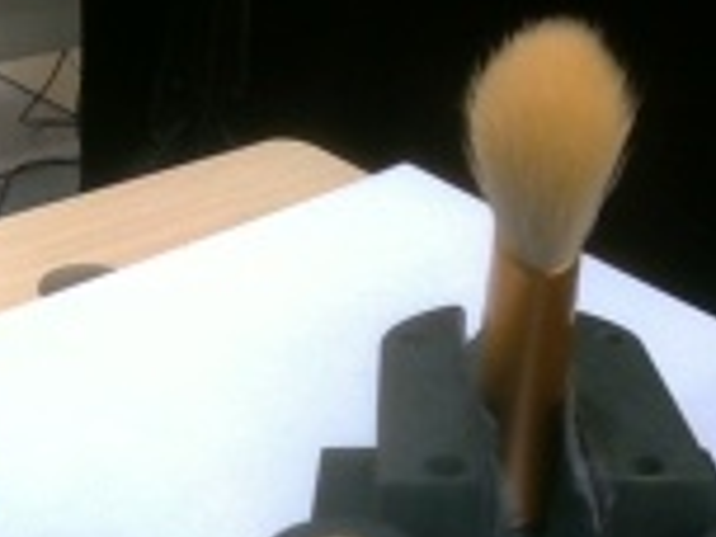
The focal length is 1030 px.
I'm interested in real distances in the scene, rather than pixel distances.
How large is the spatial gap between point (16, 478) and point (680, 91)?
3.195 feet

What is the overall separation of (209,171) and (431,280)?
192 mm

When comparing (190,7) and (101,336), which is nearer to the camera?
(101,336)

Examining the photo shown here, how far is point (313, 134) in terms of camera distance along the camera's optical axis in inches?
62.47

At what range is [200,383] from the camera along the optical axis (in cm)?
45.1

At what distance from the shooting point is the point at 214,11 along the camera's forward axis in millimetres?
1515

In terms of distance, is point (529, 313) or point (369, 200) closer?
point (529, 313)

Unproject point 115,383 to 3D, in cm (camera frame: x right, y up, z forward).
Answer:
(-10.3, -5.0, 44.1)

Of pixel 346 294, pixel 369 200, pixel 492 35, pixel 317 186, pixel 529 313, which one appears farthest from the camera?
pixel 492 35

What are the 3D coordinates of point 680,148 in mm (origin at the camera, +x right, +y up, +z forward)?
(379, 140, 1189)

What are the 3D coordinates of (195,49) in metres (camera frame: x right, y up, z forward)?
(-0.237, 0.322, 1.542)

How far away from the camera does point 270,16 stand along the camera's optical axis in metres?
1.560

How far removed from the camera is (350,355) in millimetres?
490

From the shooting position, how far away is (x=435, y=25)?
4.497 feet

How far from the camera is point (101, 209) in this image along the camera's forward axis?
1.998ft

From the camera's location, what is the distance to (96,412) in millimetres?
424

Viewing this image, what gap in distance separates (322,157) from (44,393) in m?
0.343

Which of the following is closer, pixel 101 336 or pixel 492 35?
pixel 101 336

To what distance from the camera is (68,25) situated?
1.882 m

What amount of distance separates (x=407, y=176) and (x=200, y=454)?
31.3 cm

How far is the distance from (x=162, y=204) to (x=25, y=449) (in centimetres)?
25.3

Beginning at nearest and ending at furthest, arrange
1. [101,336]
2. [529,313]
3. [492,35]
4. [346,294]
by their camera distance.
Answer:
[529,313] → [101,336] → [346,294] → [492,35]

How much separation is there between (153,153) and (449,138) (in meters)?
0.485
